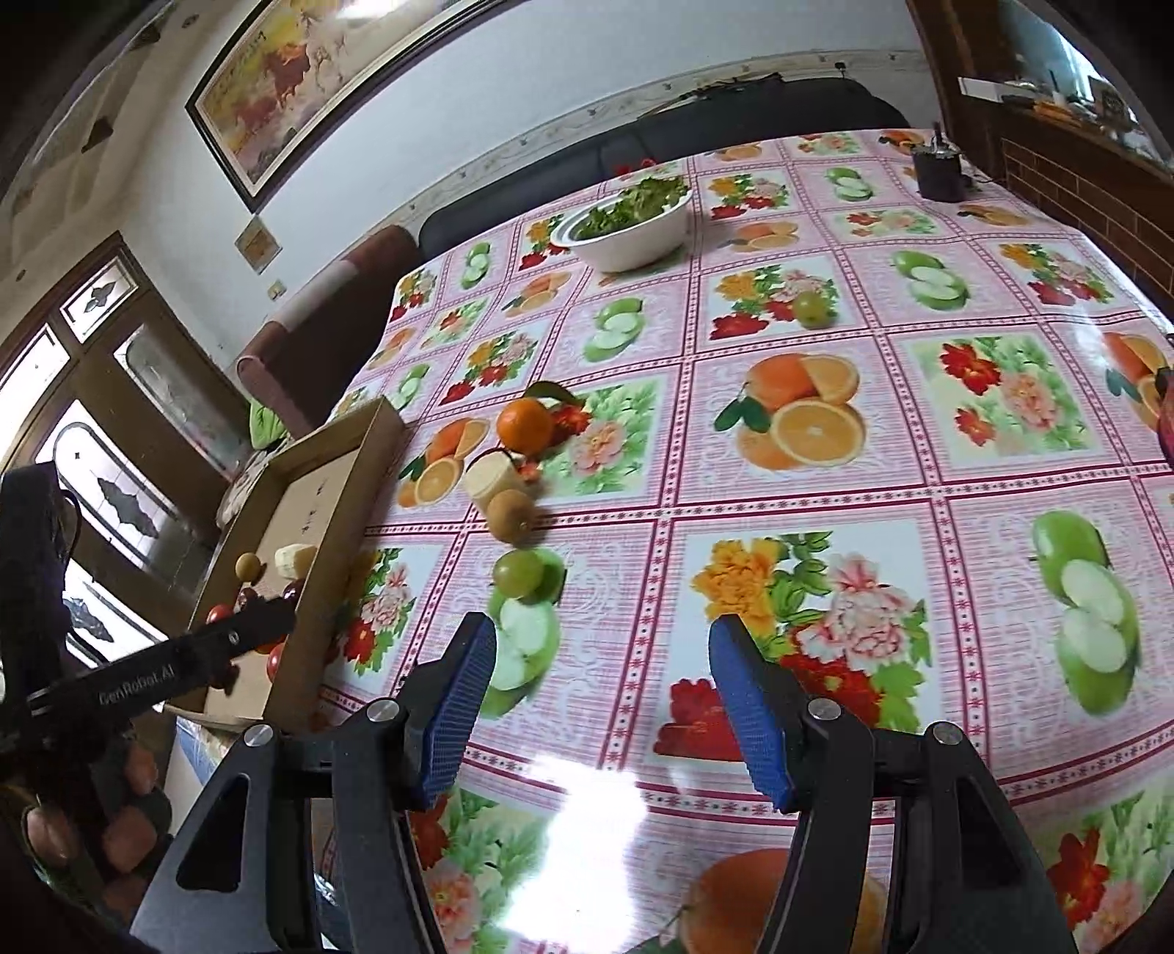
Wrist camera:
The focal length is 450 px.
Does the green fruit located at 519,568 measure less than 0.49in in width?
no
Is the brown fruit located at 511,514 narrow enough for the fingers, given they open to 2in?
yes
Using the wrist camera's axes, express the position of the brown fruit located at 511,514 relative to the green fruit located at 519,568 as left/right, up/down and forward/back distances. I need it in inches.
0.3in left, 0.9in up, 0.8in forward
